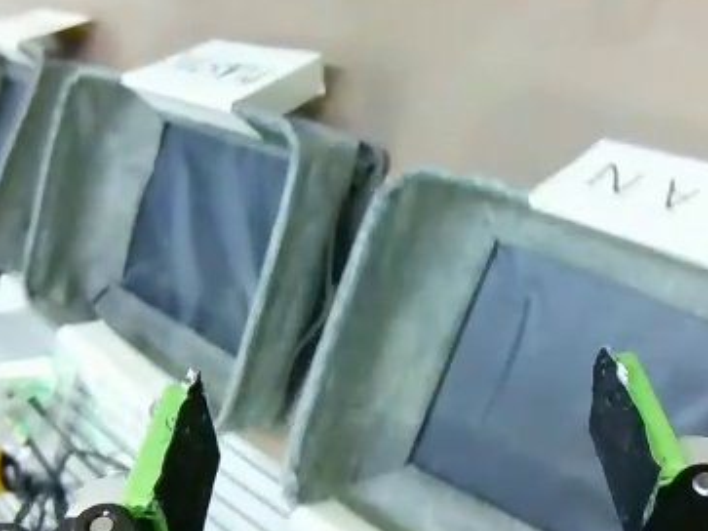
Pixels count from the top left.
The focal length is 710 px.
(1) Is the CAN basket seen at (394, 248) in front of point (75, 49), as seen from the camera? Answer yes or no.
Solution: yes
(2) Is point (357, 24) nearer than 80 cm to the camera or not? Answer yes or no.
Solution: yes
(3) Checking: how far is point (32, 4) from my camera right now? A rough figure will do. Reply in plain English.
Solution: It's roughly 81 cm from the lens.
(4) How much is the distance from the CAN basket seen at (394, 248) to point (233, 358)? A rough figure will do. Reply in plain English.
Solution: They're about 20 cm apart.
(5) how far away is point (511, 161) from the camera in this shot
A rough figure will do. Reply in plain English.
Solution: Maybe 46 cm.
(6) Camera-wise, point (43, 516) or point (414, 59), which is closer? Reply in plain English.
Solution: Pretty sure it's point (414, 59).
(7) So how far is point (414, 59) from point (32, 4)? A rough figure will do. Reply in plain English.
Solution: My estimate is 58 cm.
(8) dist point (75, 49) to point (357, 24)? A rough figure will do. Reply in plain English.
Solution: Roughly 38 cm in a straight line.
